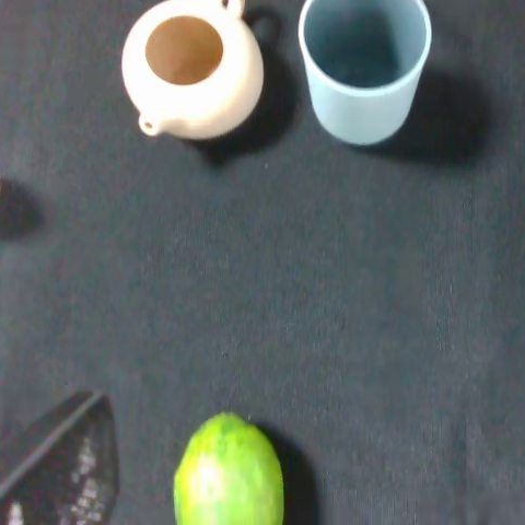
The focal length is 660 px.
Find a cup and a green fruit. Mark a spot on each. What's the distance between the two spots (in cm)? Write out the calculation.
Cup: at (364, 68), depth ≈ 46.2 cm
Green fruit: at (229, 471), depth ≈ 37.4 cm
Offset across the image ≈ 26.3 cm
Depth offset = 46.2 − 37.4 = 8.8 cm
Distance = √(offset across the image² + depth offset²) = √(26.3² + 8.8²) = 27.7 cm
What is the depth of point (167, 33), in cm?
42.2
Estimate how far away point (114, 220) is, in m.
0.451
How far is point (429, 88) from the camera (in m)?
0.470
